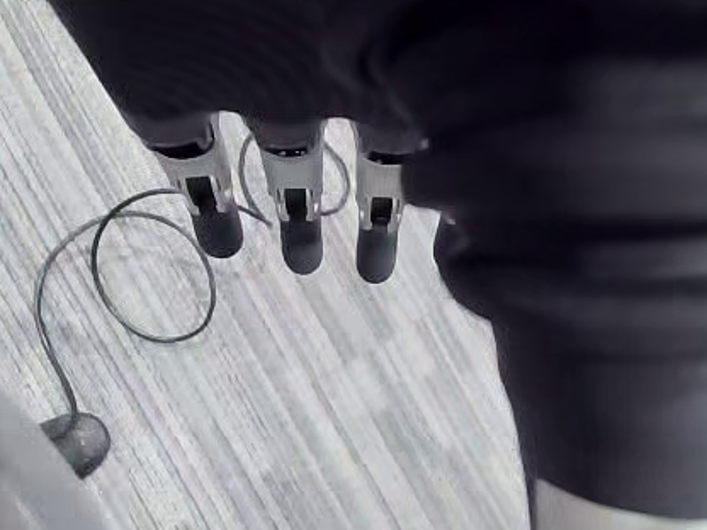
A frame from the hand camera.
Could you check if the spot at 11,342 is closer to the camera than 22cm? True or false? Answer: false
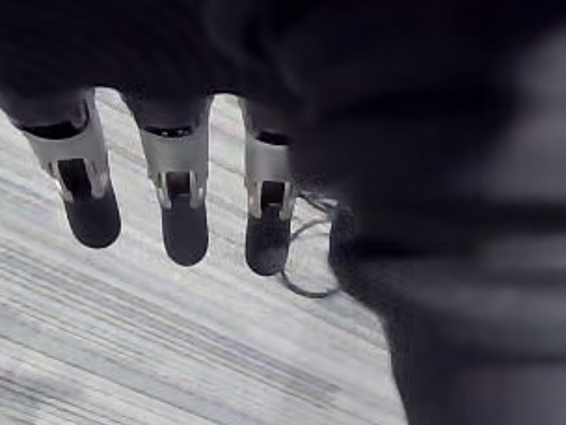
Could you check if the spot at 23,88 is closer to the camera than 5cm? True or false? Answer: false
